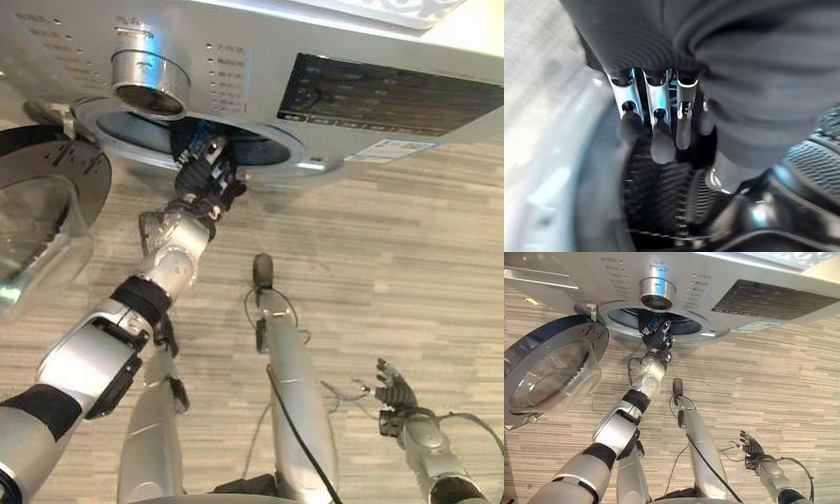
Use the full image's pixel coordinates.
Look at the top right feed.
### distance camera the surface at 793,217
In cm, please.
11.3 centimeters, roughly.

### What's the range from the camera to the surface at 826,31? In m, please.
Close to 0.039 meters.

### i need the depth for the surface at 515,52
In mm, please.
The surface at 515,52 sits about 366 millimeters away.

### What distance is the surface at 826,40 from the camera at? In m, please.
The surface at 826,40 sits about 0.040 meters away.

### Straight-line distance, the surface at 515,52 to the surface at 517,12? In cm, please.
8.4 centimeters or so.

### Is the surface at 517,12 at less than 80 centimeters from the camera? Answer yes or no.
Yes.

